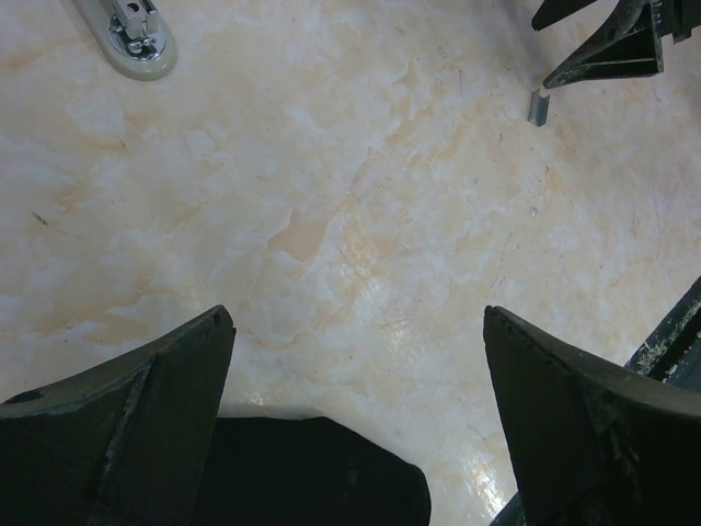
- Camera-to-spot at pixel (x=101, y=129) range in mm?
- Approximately 227 mm.
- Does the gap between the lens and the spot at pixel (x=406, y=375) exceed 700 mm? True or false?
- False.
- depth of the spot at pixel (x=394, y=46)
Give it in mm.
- Approximately 312 mm.
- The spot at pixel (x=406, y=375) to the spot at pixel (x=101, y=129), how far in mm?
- Approximately 233 mm.
